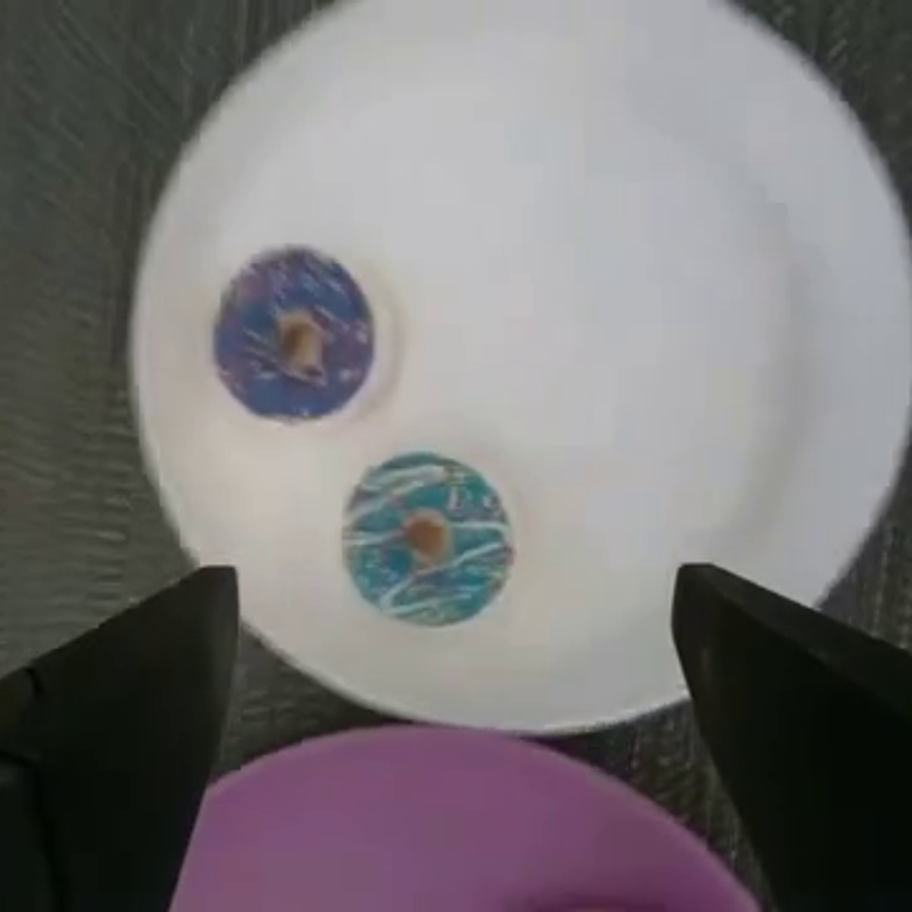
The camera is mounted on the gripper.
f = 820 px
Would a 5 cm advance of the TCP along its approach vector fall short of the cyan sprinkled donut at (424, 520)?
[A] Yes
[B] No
[A] Yes
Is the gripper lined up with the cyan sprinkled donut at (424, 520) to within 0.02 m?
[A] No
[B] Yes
[A] No
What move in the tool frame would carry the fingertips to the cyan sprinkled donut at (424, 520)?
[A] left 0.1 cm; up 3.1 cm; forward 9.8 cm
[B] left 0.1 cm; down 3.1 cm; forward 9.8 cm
[B] left 0.1 cm; down 3.1 cm; forward 9.8 cm
